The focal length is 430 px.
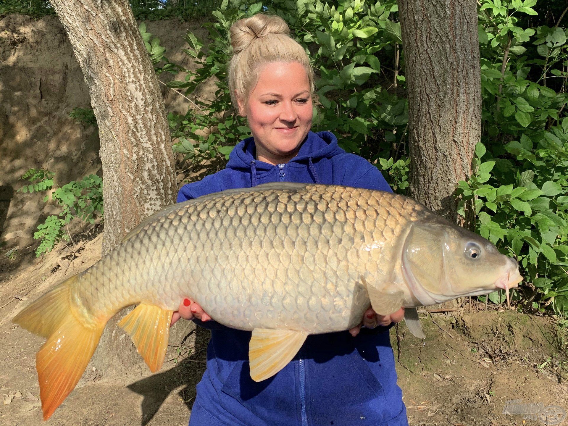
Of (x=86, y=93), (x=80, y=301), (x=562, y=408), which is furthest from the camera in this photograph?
(x=86, y=93)

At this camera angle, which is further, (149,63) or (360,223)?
(149,63)

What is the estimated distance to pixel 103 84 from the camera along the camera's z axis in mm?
2354

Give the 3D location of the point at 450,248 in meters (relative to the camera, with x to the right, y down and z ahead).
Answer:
(0.41, 0.09, 1.07)

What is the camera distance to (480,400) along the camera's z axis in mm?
2135

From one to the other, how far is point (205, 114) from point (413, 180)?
6.95 feet

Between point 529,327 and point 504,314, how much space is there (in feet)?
0.44

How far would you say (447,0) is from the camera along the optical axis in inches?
81.0

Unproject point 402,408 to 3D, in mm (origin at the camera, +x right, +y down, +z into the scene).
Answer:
(351, 579, 1273)

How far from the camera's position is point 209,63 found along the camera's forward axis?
3104mm

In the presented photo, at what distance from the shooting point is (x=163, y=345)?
1.24 metres

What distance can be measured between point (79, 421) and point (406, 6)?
109 inches

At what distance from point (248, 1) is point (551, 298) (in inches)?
110

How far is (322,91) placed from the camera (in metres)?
2.58

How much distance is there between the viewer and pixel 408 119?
7.90 ft

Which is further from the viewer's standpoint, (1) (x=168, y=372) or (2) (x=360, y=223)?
(1) (x=168, y=372)

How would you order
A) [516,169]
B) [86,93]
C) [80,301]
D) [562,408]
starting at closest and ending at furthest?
[80,301], [562,408], [516,169], [86,93]

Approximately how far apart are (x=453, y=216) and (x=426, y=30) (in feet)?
3.23

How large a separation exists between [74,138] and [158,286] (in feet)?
15.4

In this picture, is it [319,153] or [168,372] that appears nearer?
[319,153]

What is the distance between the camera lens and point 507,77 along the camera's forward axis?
236 centimetres

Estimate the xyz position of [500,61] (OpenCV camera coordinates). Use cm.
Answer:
(139, -97, 275)

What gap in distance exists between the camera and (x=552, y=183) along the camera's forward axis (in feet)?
6.73
